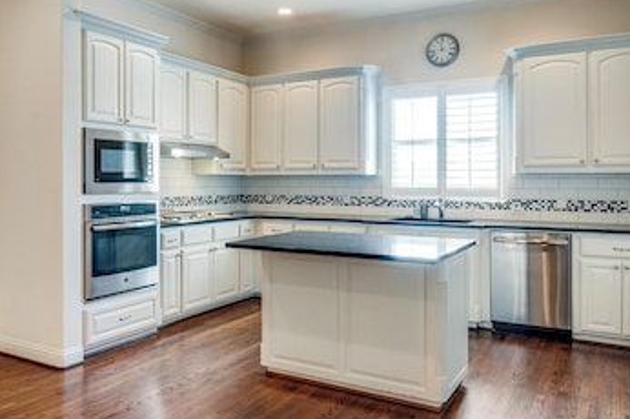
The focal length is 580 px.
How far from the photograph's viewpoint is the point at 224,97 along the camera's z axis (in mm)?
6057

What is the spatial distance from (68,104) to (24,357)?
1.85 m

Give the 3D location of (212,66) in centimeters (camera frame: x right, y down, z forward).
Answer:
(-110, -152, 597)

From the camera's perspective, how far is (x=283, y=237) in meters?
3.95

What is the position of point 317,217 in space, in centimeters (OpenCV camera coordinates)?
(1, 8, 620)

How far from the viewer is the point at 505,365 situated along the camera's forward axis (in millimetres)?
4211

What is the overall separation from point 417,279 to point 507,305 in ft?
6.96

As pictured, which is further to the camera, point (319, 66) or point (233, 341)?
point (319, 66)

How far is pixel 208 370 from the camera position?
3.90m

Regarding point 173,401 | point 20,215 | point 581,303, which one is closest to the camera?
point 173,401

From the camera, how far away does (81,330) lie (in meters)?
4.03

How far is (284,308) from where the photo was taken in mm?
3736

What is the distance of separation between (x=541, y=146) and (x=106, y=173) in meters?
3.65

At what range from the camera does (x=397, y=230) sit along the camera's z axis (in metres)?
5.56

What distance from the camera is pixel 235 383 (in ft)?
12.0

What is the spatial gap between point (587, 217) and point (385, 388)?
2941 mm

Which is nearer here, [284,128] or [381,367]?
[381,367]

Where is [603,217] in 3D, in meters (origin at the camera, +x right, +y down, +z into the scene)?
(2.50, 0.06, 5.30)

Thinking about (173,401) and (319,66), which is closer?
(173,401)

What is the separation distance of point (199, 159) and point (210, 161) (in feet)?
0.43

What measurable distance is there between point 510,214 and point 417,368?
2.78 meters

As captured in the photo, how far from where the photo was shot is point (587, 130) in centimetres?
497

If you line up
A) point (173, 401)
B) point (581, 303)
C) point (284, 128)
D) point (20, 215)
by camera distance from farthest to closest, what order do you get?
point (284, 128)
point (581, 303)
point (20, 215)
point (173, 401)
